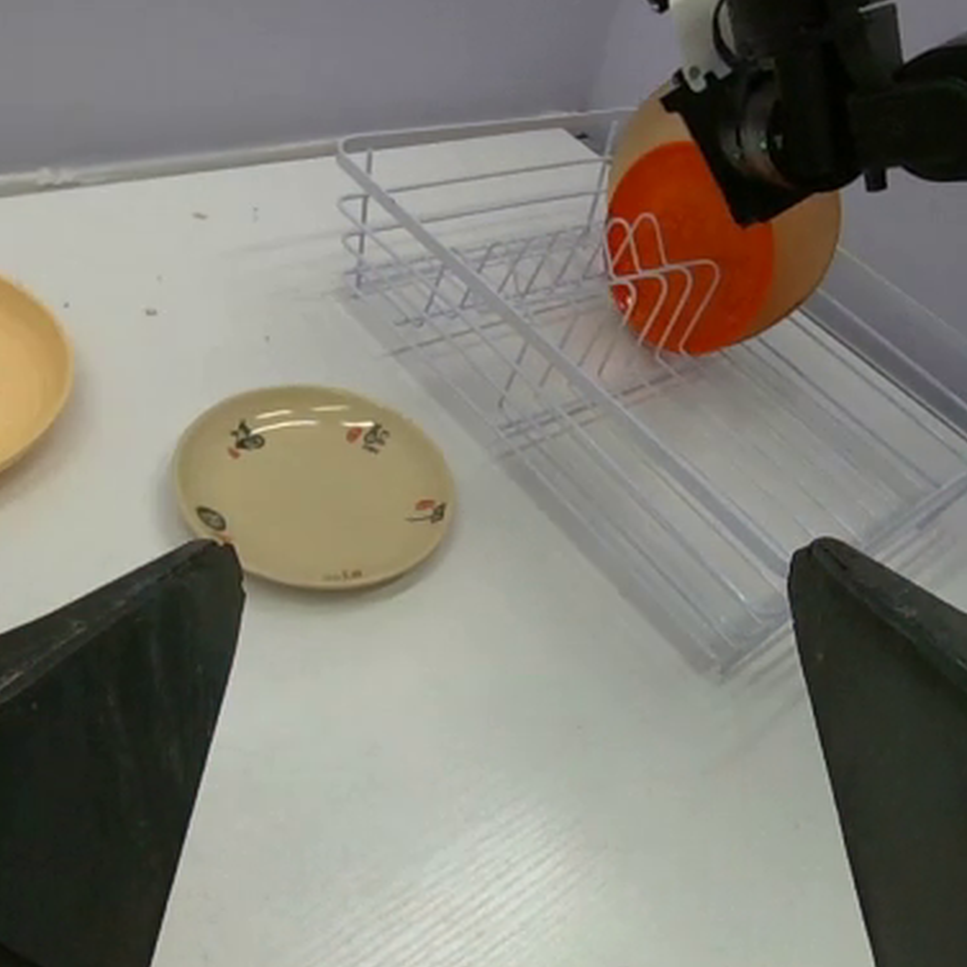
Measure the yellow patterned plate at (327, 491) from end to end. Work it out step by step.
True size ≈ 14.9 cm
Opposite edges: (175, 487), (452, 487)
Size in pixels = 452 - 175 = 277 px
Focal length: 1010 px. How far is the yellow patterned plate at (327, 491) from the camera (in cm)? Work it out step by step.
Distance = focal length × true size / size in pixels = 1010 × 14.9 / 277 = 54.3 cm
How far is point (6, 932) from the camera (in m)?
0.088
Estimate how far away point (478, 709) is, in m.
0.485
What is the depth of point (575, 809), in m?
0.461
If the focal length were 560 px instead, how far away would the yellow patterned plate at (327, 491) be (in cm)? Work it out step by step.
Distance = focal length × true size / size in pixels = 560 × 14.9 / 277 = 30.1 cm
